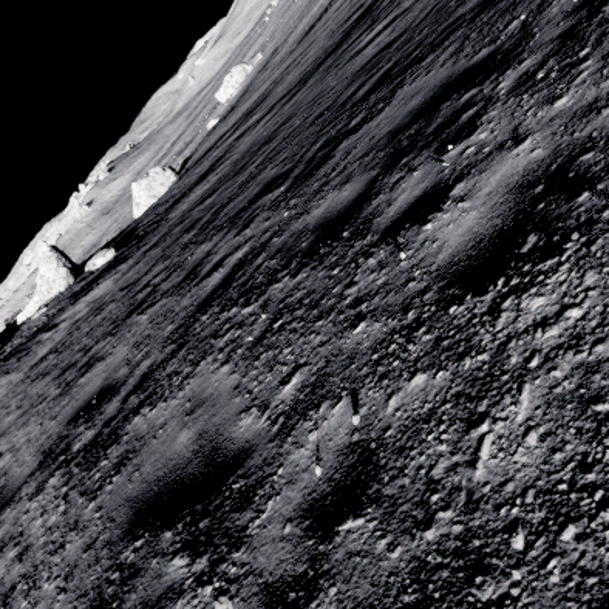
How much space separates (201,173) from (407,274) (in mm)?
20658

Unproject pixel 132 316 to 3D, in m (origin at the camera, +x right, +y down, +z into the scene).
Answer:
(-3.26, 0.17, 9.27)

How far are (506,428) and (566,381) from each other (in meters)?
0.27

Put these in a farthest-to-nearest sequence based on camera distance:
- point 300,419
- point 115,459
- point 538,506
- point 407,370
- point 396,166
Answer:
point 115,459 > point 396,166 > point 300,419 > point 407,370 > point 538,506

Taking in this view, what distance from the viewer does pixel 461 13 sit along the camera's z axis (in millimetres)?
6692

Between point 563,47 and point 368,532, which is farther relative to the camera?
point 563,47

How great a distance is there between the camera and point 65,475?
5495 millimetres

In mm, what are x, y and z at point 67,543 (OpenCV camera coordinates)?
(-1928, 1891, 4201)

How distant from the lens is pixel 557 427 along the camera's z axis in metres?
1.73

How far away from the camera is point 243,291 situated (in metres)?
5.25

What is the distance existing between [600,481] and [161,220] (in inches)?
735

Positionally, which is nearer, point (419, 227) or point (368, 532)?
point (368, 532)

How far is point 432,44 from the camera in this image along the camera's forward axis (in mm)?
6673

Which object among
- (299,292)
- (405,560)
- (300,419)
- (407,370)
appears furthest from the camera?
(299,292)

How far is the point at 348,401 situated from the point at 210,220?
8.39 meters

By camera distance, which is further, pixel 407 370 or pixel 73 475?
pixel 73 475

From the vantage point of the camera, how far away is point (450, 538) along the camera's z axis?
1768 millimetres

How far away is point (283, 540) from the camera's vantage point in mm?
2353

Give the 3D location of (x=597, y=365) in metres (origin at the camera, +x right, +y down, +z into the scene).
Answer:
(0.99, 0.19, 1.76)

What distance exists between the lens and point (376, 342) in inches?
111

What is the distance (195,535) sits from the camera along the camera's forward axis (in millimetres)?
2896

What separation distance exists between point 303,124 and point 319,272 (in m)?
7.22

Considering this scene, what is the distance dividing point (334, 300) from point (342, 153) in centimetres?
319
